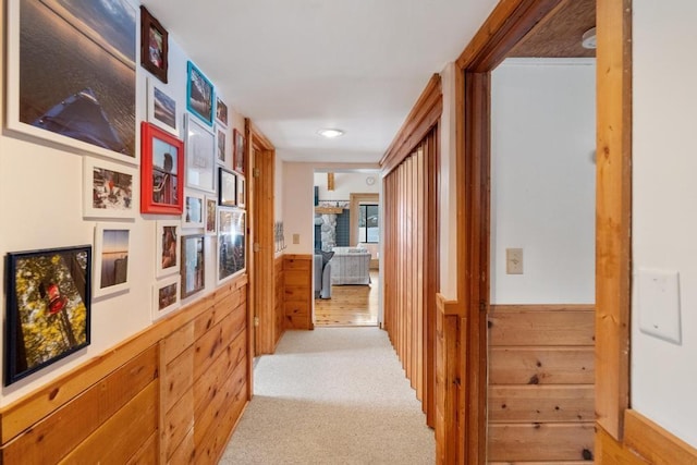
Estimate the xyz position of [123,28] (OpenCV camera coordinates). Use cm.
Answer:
(-70, -63, 107)

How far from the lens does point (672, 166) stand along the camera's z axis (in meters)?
0.59

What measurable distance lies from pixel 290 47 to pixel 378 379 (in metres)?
2.48

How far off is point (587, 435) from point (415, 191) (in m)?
1.72

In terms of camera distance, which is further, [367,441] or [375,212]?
[375,212]

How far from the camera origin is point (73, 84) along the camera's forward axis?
0.85m

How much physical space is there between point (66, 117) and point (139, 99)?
0.38 m

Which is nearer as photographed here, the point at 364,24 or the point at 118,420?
the point at 118,420

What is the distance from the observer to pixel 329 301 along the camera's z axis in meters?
5.66

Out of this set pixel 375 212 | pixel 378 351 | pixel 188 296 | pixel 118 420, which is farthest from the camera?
pixel 375 212

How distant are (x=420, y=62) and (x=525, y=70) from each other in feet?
1.56

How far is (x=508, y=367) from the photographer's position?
1.57 meters

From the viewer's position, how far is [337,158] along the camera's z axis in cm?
395

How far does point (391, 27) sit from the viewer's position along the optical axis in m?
1.32

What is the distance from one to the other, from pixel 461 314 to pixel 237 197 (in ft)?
5.00

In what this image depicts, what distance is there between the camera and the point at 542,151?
1.57 m

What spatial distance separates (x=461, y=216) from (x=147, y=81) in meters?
1.34

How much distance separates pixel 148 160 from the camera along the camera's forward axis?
47.0 inches

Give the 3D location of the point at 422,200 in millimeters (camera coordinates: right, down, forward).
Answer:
(515, -221, 2402)

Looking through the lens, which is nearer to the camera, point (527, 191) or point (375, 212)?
point (527, 191)

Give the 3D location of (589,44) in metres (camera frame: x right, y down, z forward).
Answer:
(0.98, -0.77, 1.40)

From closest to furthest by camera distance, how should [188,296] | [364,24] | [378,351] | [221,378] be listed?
1. [364,24]
2. [188,296]
3. [221,378]
4. [378,351]

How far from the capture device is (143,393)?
3.86ft
